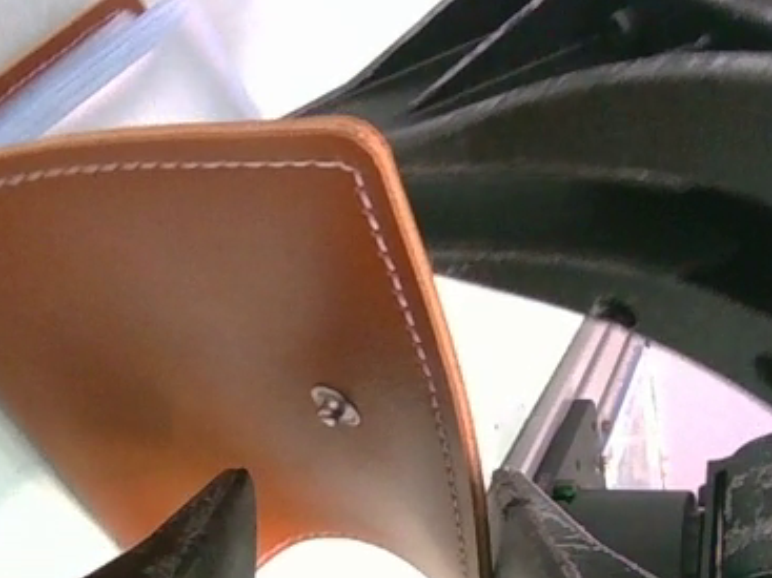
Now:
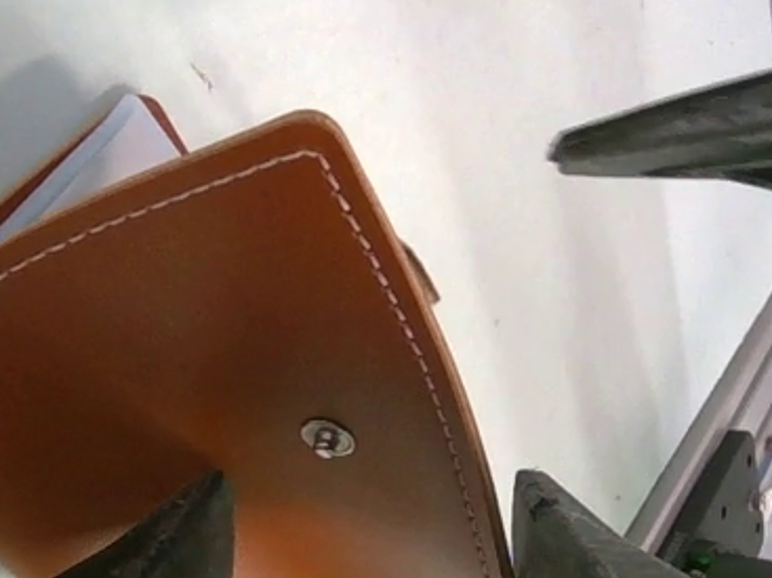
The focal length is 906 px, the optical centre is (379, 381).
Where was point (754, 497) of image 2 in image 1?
[598, 461]
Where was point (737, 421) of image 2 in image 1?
[580, 393]
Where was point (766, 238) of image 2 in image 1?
hidden
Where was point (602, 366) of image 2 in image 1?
[479, 303]
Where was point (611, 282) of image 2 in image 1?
hidden
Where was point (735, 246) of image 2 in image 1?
hidden
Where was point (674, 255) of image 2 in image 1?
hidden
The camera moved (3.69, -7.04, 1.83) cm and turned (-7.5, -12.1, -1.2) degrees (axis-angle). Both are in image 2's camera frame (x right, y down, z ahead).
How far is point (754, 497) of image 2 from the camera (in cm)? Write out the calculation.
Match in image 1: (598, 461)
Lens distortion: small
With the camera's turn undone = (598, 461) rotated by (7.5, 12.1, 1.2) degrees = (813, 350)
Parallax in y = 350 - 497 = -147 px
Pixels from centre = 350 - 381 = -31 px
Depth = (focal length × move down - pixels from centre × move ahead) / parallax = (906 × (-7.04) - (-31) × 1.83) / (-147) = (-6378.24 - (-56.73)) / (-147) = -6321.51 / (-147) = 43.0 cm
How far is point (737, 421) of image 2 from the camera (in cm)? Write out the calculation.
Match in image 1: (580, 393)
Lens distortion: small
With the camera's turn undone = (580, 393) rotated by (7.5, 12.1, 1.2) degrees = (797, 277)
Parallax in y = 277 - 421 = -144 px
Pixels from centre = 277 - 381 = -104 px
Depth = (focal length × move down - pixels from centre × move ahead) / parallax = (906 × (-7.04) - (-104) × 1.83) / (-144) = (-6378.24 - (-190.32)) / (-144) = -6187.92 / (-144) = 43.0 cm
